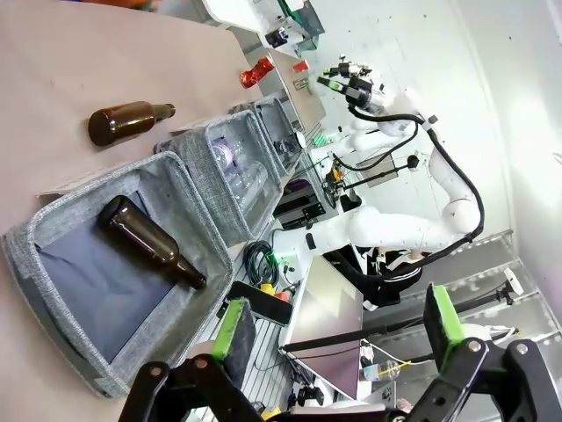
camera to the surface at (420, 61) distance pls 2.860 metres.
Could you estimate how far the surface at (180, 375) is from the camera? 0.092 metres.
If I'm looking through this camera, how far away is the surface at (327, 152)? 2.043 metres.
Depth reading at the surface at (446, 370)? 0.076 metres.
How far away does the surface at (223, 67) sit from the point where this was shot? 0.904 metres.
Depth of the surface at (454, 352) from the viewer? 0.085 metres.
